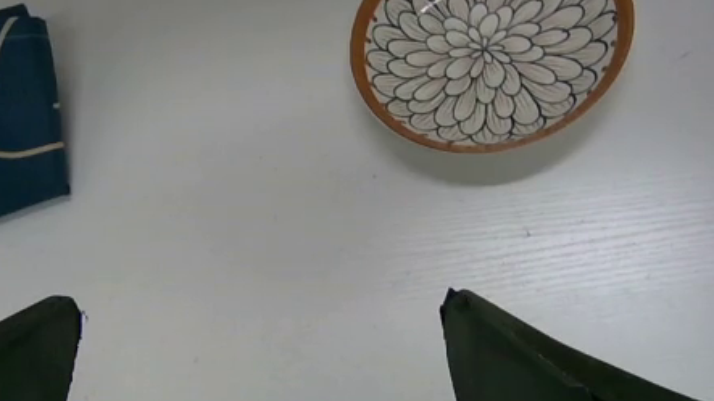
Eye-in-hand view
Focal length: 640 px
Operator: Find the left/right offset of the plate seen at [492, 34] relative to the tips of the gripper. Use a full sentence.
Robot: The sideways correction needed to align the end effector with the plate seen at [492, 34] is 173 millimeters right.
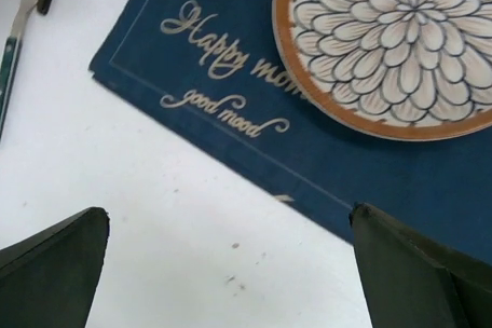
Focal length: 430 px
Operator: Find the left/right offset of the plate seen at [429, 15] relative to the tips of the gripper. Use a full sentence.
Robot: The sideways correction needed to align the end effector with the plate seen at [429, 15] is 144 millimeters right.
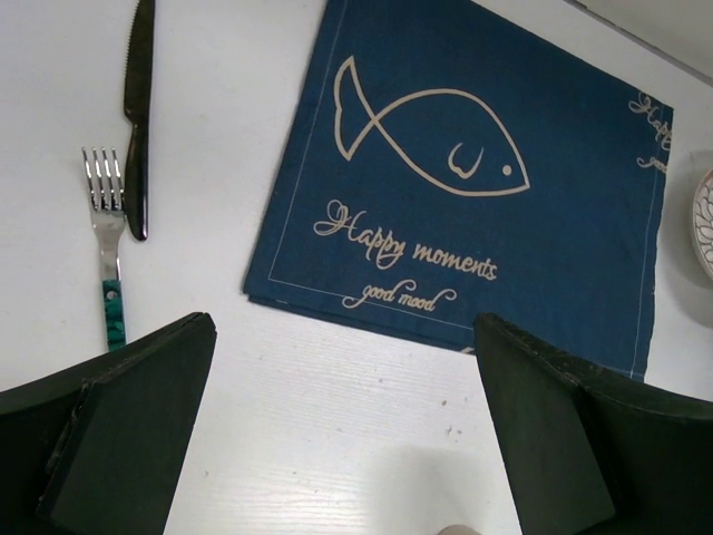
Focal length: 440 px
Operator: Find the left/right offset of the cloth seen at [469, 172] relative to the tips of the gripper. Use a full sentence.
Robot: The sideways correction needed to align the end effector with the cloth seen at [469, 172] is 120 millimeters right.
